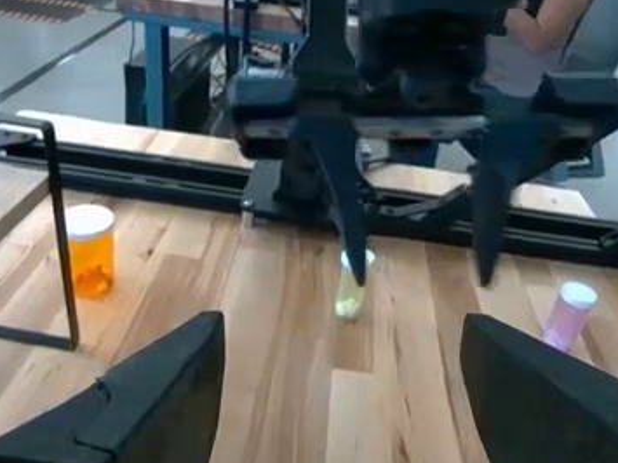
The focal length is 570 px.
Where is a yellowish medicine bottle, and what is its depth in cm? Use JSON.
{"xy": [87, 218], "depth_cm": 45.0}
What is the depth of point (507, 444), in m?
0.089
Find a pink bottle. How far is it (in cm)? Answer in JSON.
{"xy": [575, 300], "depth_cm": 43.8}
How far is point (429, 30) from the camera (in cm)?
26.2
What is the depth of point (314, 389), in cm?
41.1
